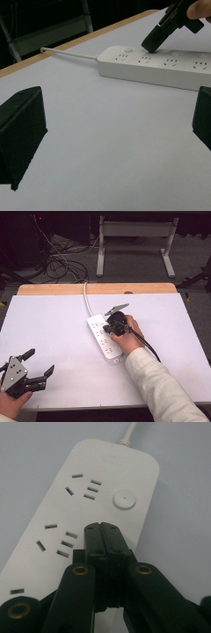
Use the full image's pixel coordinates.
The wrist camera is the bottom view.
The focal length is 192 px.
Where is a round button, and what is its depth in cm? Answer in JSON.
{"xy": [123, 500], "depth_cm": 12.4}
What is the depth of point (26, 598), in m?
0.060
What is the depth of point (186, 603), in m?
0.053
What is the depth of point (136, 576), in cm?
6.5
